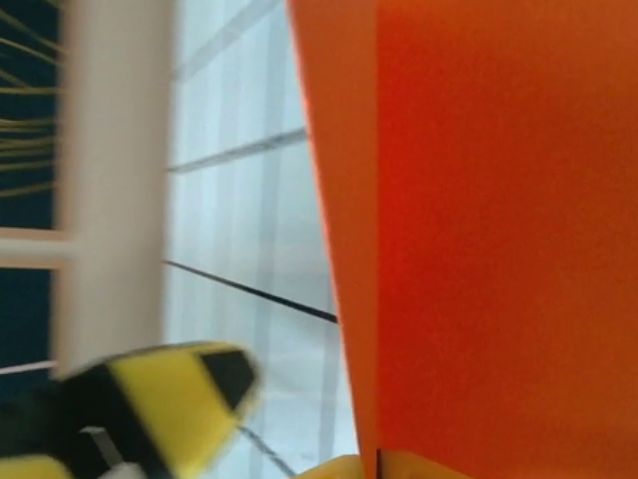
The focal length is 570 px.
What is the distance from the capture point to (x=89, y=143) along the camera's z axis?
65.8 cm

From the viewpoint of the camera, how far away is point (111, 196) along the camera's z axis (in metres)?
0.665

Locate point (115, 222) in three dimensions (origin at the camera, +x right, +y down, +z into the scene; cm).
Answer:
(-23.0, -1.8, 66.7)

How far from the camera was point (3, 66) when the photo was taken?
0.630 metres

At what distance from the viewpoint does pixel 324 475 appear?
8.0 cm

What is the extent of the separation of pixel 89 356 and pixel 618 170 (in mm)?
640

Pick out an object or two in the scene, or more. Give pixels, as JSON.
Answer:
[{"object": "orange layers", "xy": [594, 242]}]

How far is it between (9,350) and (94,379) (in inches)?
18.51

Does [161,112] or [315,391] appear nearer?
[315,391]

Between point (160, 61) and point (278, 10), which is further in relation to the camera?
point (160, 61)

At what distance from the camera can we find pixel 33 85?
639 mm

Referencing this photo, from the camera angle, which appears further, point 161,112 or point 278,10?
point 161,112

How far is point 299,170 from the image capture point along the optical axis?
0.338 m

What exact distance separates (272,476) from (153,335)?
367mm

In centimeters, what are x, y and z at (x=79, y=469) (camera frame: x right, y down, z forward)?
(-9.0, 8.7, 21.6)

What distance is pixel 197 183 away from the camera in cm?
54.5

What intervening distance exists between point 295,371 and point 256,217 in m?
0.119

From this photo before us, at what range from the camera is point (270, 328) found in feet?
1.206
